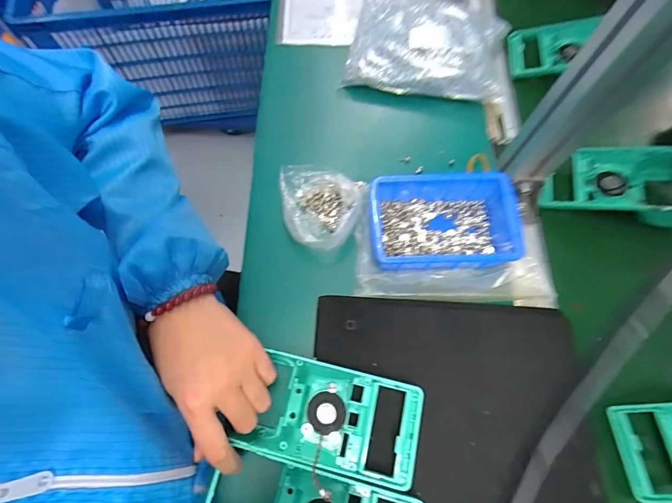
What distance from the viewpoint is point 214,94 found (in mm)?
1079

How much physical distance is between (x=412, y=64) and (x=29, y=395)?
0.499m

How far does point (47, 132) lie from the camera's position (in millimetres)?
245

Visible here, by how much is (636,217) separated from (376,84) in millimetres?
347

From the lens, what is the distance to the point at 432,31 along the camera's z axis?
0.468 metres

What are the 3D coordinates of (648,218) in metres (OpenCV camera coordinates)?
(0.349, -0.037, 0.421)

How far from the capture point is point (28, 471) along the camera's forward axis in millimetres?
206

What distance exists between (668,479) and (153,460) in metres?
0.448

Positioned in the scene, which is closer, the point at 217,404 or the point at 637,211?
the point at 217,404

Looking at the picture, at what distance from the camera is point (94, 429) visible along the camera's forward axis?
0.741 feet

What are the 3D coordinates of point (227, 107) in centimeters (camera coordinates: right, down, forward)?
(-34.3, -45.8, 115.0)

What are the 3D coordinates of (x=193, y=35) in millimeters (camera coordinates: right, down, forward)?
(-354, -536, 894)

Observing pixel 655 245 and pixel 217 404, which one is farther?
pixel 655 245

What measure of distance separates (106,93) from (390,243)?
0.303 meters

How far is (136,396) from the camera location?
10.88 inches

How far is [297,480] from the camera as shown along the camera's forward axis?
12.87 inches

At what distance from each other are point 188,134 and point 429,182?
1159mm

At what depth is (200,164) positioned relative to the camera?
1.430m

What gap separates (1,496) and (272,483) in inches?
8.16

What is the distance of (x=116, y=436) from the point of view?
0.774 ft

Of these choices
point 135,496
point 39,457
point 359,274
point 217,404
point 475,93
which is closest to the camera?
point 39,457

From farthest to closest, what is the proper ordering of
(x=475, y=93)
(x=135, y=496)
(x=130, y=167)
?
(x=475, y=93)
(x=130, y=167)
(x=135, y=496)

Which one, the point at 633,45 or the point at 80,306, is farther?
the point at 633,45
